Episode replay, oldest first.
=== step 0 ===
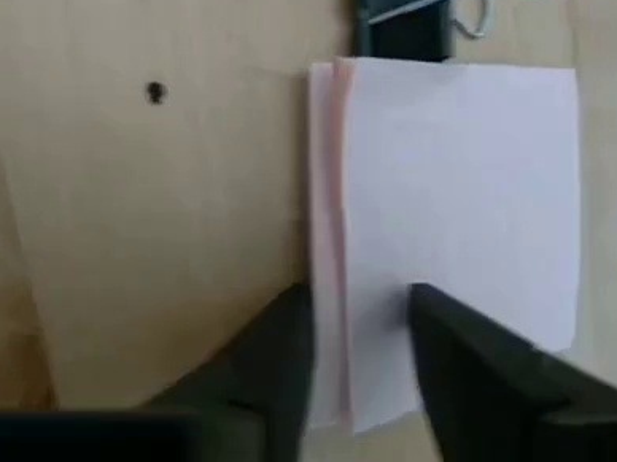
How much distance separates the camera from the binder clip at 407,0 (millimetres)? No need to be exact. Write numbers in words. ninety-three millimetres
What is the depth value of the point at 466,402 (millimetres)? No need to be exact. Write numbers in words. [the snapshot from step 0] seventy-four millimetres
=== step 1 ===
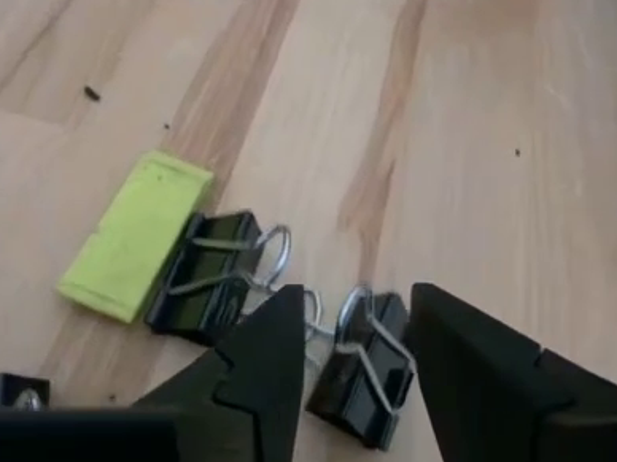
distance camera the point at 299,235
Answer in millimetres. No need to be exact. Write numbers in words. one hundred forty-nine millimetres
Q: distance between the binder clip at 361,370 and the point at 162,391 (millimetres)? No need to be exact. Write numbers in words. seventy-four millimetres
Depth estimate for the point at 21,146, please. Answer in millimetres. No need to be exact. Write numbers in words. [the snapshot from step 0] sixty-nine millimetres
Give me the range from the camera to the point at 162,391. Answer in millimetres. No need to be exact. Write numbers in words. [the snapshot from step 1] sixty-four millimetres
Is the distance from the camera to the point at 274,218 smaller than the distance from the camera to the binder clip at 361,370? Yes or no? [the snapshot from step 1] no
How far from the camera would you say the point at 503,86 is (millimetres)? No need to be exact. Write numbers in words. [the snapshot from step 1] one hundred ninety-two millimetres
